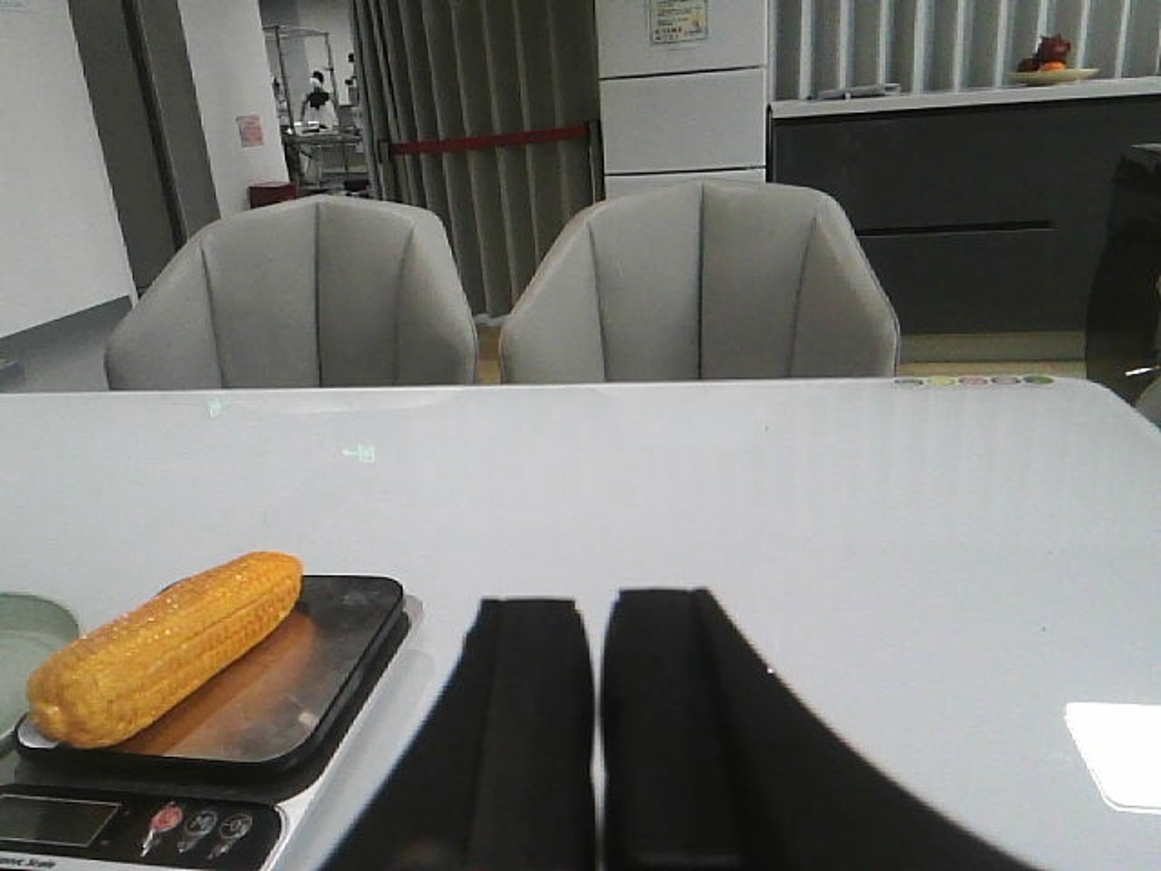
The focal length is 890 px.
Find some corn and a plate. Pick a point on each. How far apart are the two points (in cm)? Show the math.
Corn: pixel (106, 685), depth ≈ 35.2 cm
Plate: pixel (39, 626), depth ≈ 50.3 cm
Gap across the image ≈ 11.7 cm
Depth gap = 50.3 − 35.2 = 15.1 cm
Distance = √(gap across the image² + depth gap²) = √(11.7² + 15.1²) = 19.1 cm
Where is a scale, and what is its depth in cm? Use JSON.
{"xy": [200, 790], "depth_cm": 35.7}
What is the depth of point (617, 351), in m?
1.174
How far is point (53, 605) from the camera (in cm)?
49.8
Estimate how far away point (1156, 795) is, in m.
0.350
